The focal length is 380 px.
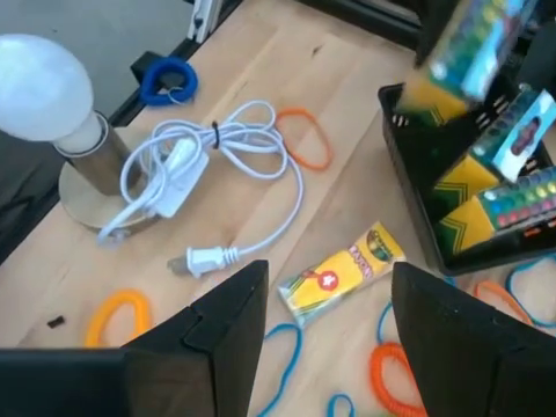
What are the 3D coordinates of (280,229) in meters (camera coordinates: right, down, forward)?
(0.003, 0.018, 0.308)

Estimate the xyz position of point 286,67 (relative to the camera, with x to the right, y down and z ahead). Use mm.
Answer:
(10, -143, 384)

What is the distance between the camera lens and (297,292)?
27.5cm

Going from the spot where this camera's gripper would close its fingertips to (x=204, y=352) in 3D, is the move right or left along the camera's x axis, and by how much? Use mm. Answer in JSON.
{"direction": "left", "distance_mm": 29}

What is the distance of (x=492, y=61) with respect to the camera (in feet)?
0.528

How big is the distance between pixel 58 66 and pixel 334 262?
0.211 metres

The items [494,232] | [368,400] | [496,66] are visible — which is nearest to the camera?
[496,66]

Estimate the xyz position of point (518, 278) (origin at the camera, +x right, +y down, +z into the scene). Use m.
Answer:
(0.195, 0.057, 0.289)

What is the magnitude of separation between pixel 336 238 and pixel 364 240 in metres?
0.032

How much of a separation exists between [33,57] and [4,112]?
0.033 metres

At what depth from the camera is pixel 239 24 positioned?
41.0 cm

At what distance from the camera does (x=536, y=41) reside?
14.02 inches

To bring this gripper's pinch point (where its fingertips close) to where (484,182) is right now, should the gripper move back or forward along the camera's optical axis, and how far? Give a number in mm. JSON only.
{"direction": "forward", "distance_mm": 120}

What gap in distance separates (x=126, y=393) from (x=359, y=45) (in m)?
0.417

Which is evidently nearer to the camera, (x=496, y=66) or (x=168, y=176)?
(x=496, y=66)

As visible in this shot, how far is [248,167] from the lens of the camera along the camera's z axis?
32.1 centimetres

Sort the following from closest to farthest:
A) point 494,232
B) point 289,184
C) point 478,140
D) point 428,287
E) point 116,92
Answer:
1. point 428,287
2. point 494,232
3. point 478,140
4. point 289,184
5. point 116,92

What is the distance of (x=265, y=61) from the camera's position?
387 mm

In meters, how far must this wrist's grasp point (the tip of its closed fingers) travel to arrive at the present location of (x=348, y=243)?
0.204

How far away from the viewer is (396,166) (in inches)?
12.29

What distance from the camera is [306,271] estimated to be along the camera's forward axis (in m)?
0.281

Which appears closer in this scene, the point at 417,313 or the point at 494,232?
the point at 417,313

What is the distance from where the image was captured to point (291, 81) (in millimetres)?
377

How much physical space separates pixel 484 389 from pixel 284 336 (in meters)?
0.232

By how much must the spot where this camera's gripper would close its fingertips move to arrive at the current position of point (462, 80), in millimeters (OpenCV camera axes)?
(67, -78, 58)

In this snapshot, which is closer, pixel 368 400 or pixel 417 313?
pixel 417 313

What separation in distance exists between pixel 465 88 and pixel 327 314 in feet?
0.615
